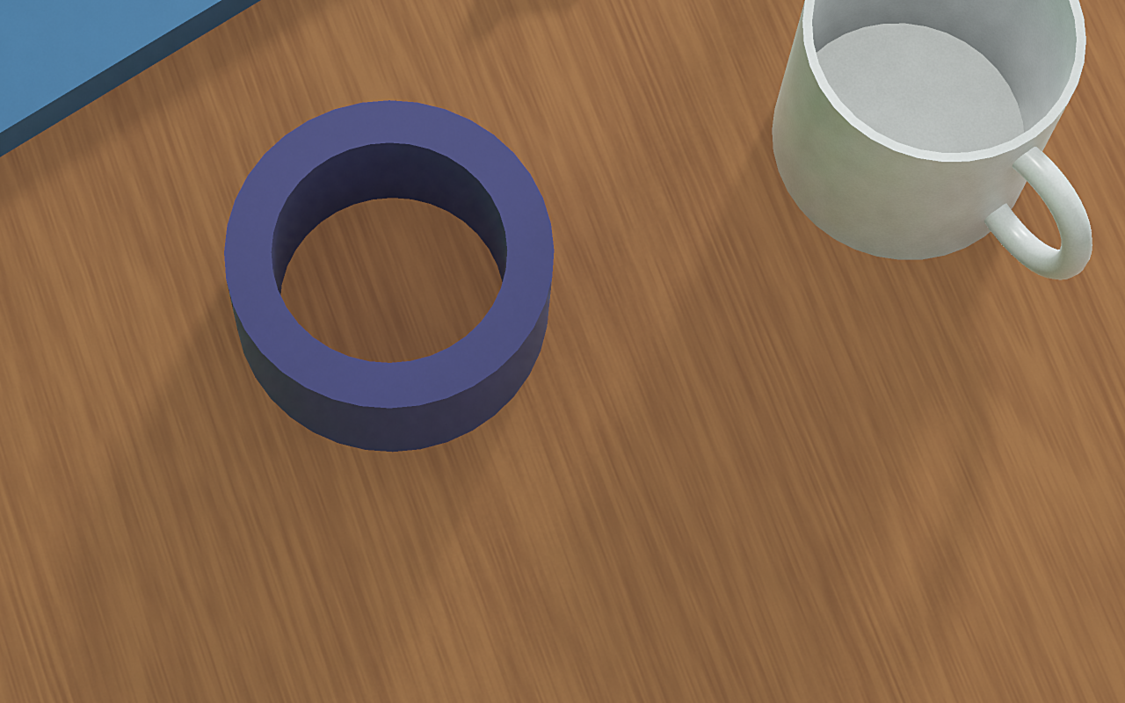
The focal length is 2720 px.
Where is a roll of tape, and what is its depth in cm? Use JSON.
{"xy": [378, 169], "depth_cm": 90.9}
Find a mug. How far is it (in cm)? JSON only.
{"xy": [935, 105], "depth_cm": 95.0}
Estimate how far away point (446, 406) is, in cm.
87.0
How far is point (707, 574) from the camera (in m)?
0.896
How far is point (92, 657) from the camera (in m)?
0.879
